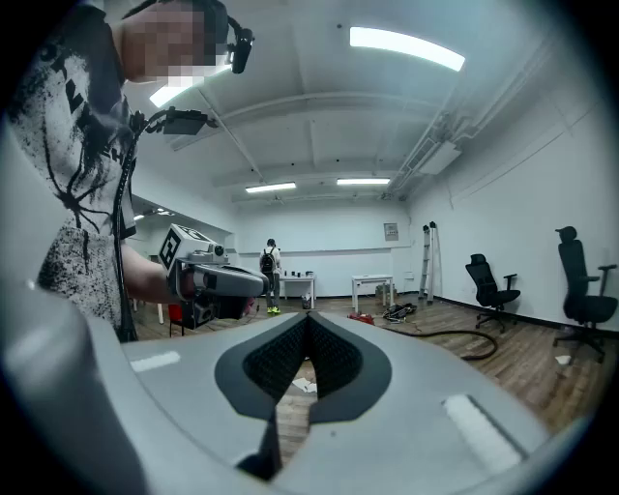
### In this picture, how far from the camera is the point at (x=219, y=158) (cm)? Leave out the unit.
282.1

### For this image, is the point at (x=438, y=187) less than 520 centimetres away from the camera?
Yes

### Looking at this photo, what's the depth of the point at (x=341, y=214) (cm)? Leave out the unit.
428.7

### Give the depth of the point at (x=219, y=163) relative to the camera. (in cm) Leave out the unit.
300.2

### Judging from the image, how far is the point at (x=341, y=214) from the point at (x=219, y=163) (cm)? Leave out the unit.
358.1

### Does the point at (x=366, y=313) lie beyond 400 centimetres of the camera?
No

